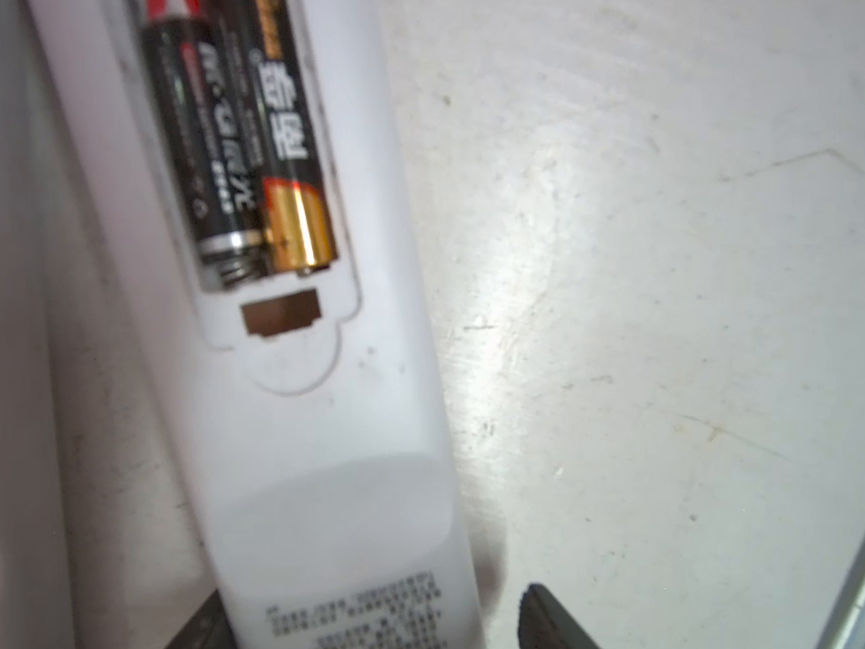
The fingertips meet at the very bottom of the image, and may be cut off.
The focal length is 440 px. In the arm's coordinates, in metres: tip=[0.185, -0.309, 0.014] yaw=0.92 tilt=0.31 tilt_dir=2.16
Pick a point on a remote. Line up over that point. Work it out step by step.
Remote: pixel (335, 456)
Spot straight below the gripper: (379, 618)
Offset right in the image: about -0.009 m
Offset up in the image: about 0.040 m
Image right, in the arm's axes = (cos(yaw), sin(yaw)) = (cos(0.92), sin(0.92)) = (0.606, 0.796)
Image up, in the arm's axes = (-sin(yaw), cos(yaw)) = (-0.796, 0.606)
Move = offset right * image right + offset up * image up = -0.009 * (0.606, 0.796) + 0.040 * (-0.796, 0.606) = (-0.037, 0.017) m
New position = tip + move = (0.185, -0.309) + (-0.037, 0.017) = (0.148, -0.292) m
Length of the move = sqrt((-0.037)^2 + 0.017^2) = 0.041 m
Lined up before the move (within 0.02 m)? 0.041 >= 0.02, so no
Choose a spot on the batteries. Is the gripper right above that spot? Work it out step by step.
Batteries: pixel (247, 139)
Spot straight below the gripper: (379, 618)
Offset right in the image: about -0.020 m
Offset up in the image: about 0.086 m
Image right, in the arm's axes = (cos(yaw), sin(yaw)) = (cos(0.92), sin(0.92)) = (0.606, 0.796)
Image up, in the arm's axes = (-sin(yaw), cos(yaw)) = (-0.796, 0.606)
Move = offset right * image right + offset up * image up = -0.020 * (0.606, 0.796) + 0.086 * (-0.796, 0.606) = (-0.081, 0.036) m
New position = tip + move = (0.185, -0.309) + (-0.081, 0.036) = (0.104, -0.273) m
Length of the move = sqrt((-0.081)^2 + 0.036^2) = 0.089 m
Lined up (within 0.02 m)? 0.089 >= 0.02, so no
